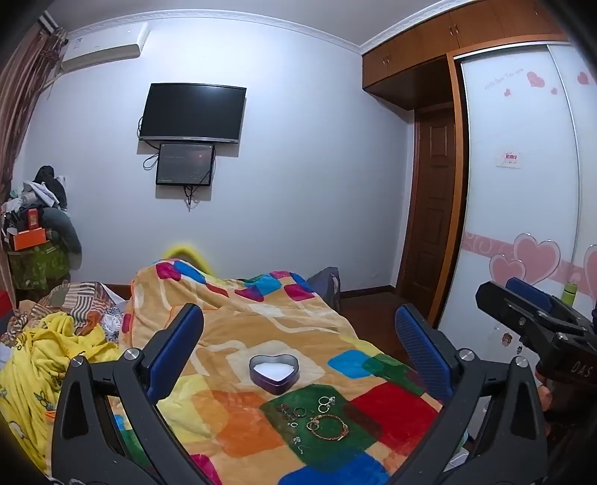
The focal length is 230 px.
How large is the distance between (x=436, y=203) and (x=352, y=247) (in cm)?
91.4

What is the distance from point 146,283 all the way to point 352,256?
175.1cm

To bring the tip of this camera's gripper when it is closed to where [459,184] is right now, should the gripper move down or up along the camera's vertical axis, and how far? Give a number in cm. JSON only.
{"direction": "up", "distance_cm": 34.4}

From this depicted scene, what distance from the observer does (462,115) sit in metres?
0.920

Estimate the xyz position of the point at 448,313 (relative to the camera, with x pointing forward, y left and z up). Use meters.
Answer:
(1.104, -0.888, -0.434)

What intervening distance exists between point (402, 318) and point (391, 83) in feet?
7.004

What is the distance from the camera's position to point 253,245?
170.9 cm

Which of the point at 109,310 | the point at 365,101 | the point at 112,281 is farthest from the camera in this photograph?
the point at 365,101

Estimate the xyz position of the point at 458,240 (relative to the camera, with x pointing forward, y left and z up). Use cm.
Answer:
(106.5, -89.7, 0.5)

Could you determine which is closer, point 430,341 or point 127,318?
point 430,341

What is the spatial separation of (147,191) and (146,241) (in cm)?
35.9

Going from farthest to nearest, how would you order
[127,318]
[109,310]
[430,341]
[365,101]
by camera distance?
1. [365,101]
2. [109,310]
3. [127,318]
4. [430,341]

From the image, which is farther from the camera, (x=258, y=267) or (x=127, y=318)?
(x=258, y=267)

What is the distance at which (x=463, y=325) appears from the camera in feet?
3.249

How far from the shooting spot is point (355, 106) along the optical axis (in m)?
1.784

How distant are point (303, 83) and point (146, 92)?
1244mm

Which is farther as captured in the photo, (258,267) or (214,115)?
(258,267)

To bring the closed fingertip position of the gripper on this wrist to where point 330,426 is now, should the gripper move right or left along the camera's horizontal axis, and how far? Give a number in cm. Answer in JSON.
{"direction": "right", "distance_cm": 5.1}

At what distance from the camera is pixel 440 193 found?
1.780m

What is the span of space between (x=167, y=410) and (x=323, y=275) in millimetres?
1603

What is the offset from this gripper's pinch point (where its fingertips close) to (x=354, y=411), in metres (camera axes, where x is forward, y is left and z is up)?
(0.178, -0.097, -0.262)

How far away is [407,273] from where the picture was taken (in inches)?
85.18

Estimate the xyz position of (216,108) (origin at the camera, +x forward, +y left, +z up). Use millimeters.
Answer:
(1317, 568, 909)

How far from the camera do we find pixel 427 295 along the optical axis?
1.889 meters

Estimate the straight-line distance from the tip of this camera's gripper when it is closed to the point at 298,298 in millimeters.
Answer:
843

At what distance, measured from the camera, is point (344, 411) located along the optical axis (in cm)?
31.1

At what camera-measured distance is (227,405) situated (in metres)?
0.285
